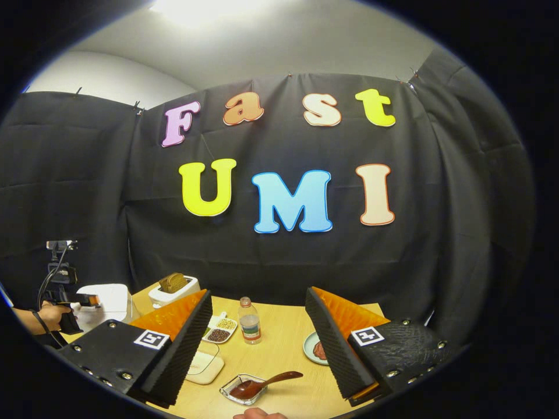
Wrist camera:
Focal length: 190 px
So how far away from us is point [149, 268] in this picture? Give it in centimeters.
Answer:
around 90.5 cm
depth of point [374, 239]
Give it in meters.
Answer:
around 0.724 m
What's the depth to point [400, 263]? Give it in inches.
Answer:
around 27.0 in
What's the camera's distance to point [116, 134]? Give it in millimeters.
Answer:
around 766 mm
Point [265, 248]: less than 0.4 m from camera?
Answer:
no
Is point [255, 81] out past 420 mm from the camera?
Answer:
yes
